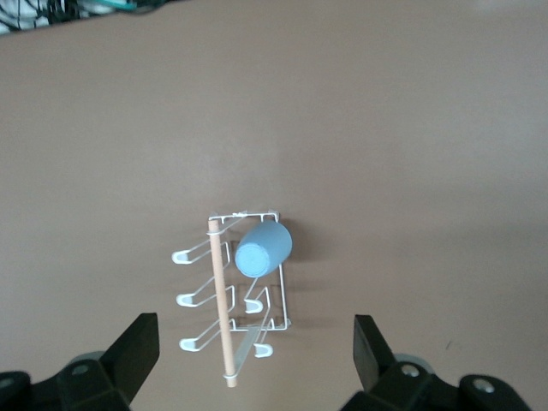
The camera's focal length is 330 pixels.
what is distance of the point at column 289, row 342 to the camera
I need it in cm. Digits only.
65.7

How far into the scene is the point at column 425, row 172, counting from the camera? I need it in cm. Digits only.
58.4

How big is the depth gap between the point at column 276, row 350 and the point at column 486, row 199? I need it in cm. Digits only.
9.0

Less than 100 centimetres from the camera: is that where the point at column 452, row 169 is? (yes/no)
Yes.

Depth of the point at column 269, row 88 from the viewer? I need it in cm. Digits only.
61.1

